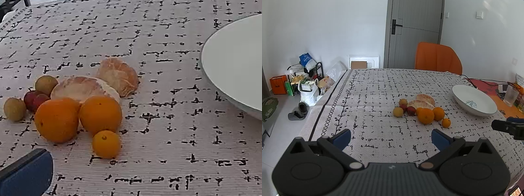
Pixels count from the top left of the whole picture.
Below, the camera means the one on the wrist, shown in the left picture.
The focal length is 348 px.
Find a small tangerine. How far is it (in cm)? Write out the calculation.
Pixel: (106, 144)
Endpoints: (106, 130), (106, 159)
Size in the image = 159 - 130 = 29 px
Real size ≈ 2.5 cm
Distance = focal length · real size / size in the image = 348 · 2.5 / 29 = 30.0 cm
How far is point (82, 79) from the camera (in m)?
0.376
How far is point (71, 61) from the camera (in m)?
0.448
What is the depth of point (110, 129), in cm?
30.8
